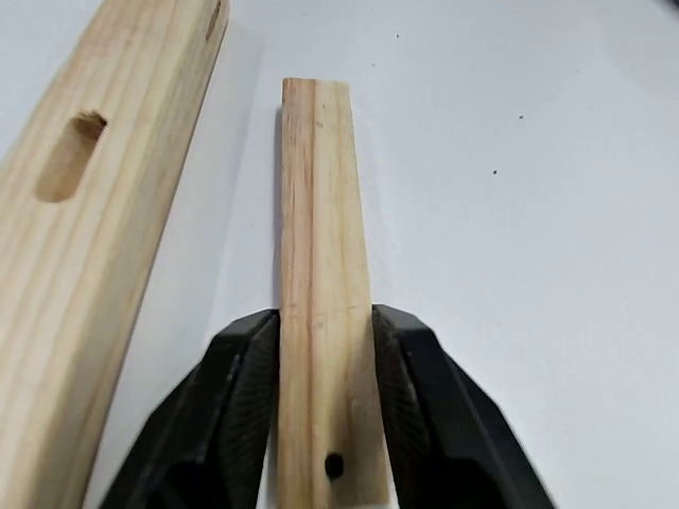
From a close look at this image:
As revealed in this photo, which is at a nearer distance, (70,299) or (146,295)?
(70,299)

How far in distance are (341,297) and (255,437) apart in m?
0.042

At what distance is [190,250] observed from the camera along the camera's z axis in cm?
10.9

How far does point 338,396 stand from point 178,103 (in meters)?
0.108

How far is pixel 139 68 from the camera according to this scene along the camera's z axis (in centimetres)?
10.3

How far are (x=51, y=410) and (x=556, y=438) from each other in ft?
0.443

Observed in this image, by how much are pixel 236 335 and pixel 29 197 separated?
70 millimetres

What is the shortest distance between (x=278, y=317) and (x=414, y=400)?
4.5 centimetres

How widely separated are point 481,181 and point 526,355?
70mm

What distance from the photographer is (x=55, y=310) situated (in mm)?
75

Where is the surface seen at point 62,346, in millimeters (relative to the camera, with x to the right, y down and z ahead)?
(-61, 14, 72)

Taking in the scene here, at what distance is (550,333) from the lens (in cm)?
11.0

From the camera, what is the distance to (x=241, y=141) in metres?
0.129

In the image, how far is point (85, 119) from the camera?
99mm

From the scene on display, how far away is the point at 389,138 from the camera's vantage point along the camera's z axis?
135 millimetres

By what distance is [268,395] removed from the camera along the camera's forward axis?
8.5 cm

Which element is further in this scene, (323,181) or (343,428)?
(323,181)

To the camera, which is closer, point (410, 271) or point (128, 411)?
point (128, 411)

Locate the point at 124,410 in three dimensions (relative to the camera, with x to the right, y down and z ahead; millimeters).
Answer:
(-57, 35, 87)

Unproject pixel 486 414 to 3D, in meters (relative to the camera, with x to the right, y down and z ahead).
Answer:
(0.028, 0.025, 0.060)

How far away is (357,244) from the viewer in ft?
0.331
